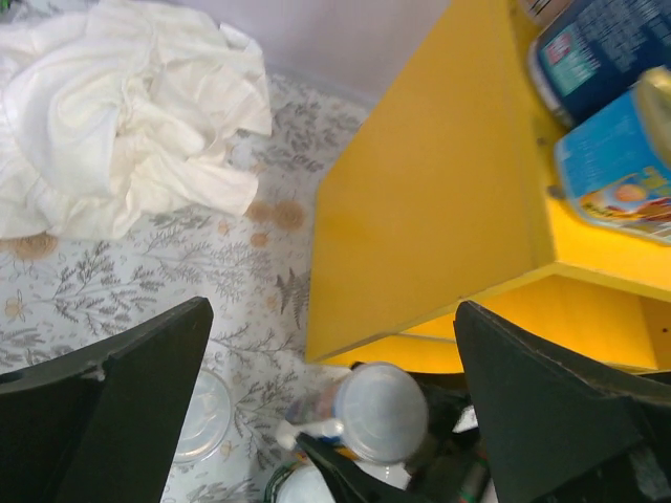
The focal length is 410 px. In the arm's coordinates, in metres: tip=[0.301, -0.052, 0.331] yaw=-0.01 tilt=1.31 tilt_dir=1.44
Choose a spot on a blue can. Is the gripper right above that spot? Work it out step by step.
Blue can: pixel (598, 47)
Where the gripper would land: (206, 388)
Offset right in the picture ~ 0.106 m
Offset up in the picture ~ 0.118 m
Picture right, in the arm's axes = (cos(yaw), sin(yaw)) = (cos(-0.01), sin(-0.01)) = (1.000, -0.010)
Picture up, in the arm's axes = (-sin(yaw), cos(yaw)) = (0.010, 1.000)
Move = offset right * picture right + offset up * picture up = 0.106 * (1.000, -0.010) + 0.118 * (0.010, 1.000) = (0.107, 0.117) m
New position = tip + move = (0.301, -0.052) + (0.107, 0.117) = (0.408, 0.065) m
Distance to move = sqrt(0.107**2 + 0.117**2) = 0.159 m
Lined up (within 0.02 m)? 0.159 >= 0.02, so no
